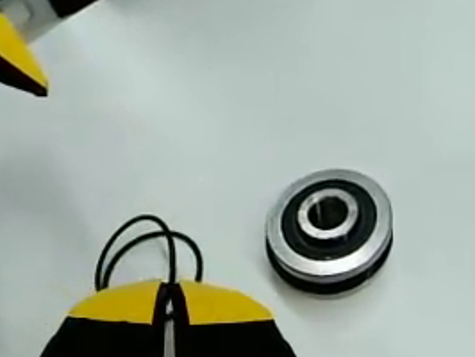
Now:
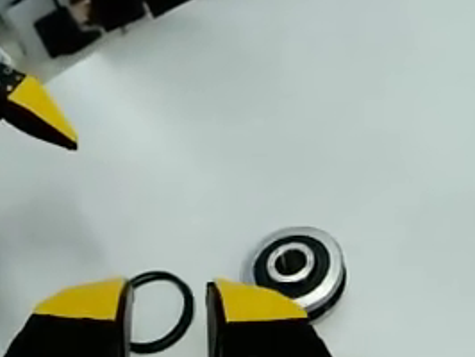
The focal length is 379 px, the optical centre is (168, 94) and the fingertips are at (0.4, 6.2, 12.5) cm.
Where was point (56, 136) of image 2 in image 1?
[23, 80]
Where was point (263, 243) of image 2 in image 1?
[291, 191]
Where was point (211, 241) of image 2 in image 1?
[225, 196]
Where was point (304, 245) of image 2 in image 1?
[344, 192]
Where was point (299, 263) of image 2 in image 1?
[338, 215]
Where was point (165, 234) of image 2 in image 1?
[172, 187]
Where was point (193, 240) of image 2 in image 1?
[205, 192]
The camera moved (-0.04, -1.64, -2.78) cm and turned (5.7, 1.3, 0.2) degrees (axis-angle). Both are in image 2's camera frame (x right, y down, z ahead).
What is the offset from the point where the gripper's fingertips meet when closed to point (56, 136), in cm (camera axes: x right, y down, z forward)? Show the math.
Match in image 1: (23, 80)
Lens distortion: too large to triangulate
Estimated depth ≈ 19.7 cm
Right of the camera ≈ -6.0 cm
Down from the camera ≈ 2.3 cm
From the fingertips = (right, down, depth) − fingertips = (-6.0, 2.3, 19.7) − (0.4, 6.2, 12.5) = (-6.4, -3.9, 7.2) cm
Is that point where the fingertips would close? no
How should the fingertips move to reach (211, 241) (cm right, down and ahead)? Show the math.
Match in image 1: (225, 196)
Lens distortion: small
With the camera's turn undone = (225, 196) rotated by (-5.7, -1.3, -0.2) degrees = (218, 237)
Shift in x = 218 − 211 = 7 px, too small to triangulate
Estimated depth ≈ 18.4 cm
Right of the camera ≈ 2.2 cm
Down from the camera ≈ 7.6 cm
From the fingertips = (right, down, depth) − fingertips = (2.2, 7.6, 18.4) − (0.4, 6.2, 12.5) = (1.8, 1.4, 5.9) cm
Is that point where the fingertips would close? no
